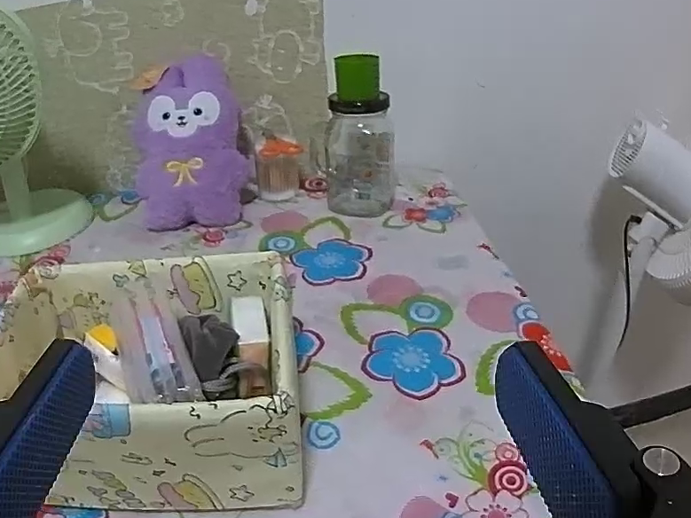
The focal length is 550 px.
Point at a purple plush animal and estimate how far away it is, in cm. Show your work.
Position in the image: (192, 176)
Opposite edges: (136, 145), (236, 138)
Size in the image = sqrt((236 - 136)^2 + (145 - 138)^2) = 100 px
Actual size: about 12.6 cm
Depth = focal length * actual size / size in the image = 550 * 12.6 / 100 = 69.3 cm
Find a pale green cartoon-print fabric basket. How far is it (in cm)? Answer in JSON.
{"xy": [137, 456], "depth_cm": 26.1}
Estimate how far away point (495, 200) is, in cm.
80.8
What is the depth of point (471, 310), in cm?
46.7
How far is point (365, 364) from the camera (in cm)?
41.3
